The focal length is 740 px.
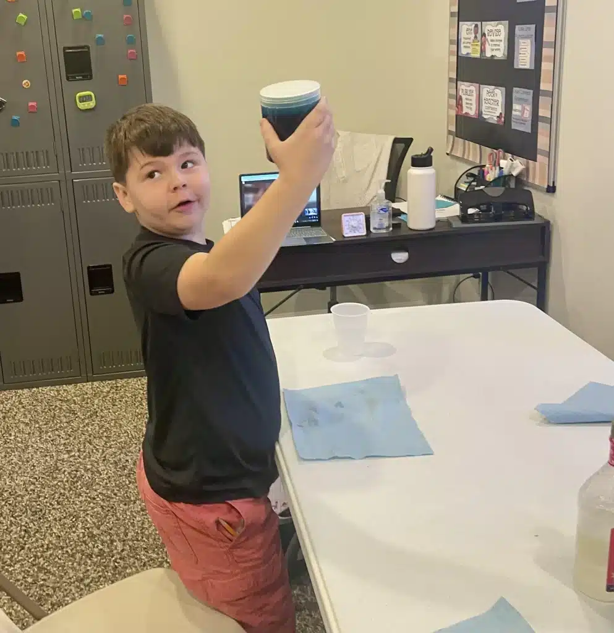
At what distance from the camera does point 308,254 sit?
268 cm

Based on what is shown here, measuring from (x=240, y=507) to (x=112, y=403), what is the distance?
2187 mm

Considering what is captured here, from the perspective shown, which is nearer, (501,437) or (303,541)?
(303,541)

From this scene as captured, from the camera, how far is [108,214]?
3.34m

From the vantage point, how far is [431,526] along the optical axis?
100 cm

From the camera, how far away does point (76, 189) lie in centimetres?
330

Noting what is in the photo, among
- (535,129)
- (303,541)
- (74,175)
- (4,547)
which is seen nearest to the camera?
(303,541)

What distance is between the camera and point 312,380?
4.86 feet

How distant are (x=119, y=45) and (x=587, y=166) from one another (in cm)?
198

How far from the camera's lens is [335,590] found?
0.89 m

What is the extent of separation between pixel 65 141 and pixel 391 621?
9.47 ft

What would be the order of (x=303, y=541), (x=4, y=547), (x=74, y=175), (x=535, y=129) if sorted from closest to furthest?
(x=303, y=541)
(x=4, y=547)
(x=535, y=129)
(x=74, y=175)

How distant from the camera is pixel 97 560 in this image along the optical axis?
2207mm

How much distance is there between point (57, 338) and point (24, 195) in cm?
67

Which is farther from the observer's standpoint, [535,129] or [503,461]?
[535,129]

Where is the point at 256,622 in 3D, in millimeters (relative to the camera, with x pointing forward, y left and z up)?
(1262, 86, -519)

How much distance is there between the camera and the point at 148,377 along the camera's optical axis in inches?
48.0

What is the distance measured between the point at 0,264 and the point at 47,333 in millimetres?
378

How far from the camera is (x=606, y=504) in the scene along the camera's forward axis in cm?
85

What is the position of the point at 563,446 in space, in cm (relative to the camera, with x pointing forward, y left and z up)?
(119, -41, -21)

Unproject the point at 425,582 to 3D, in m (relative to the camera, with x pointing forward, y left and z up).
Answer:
(0.90, -0.14, -0.32)

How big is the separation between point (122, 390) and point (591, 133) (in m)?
2.23

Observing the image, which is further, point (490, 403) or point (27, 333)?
point (27, 333)
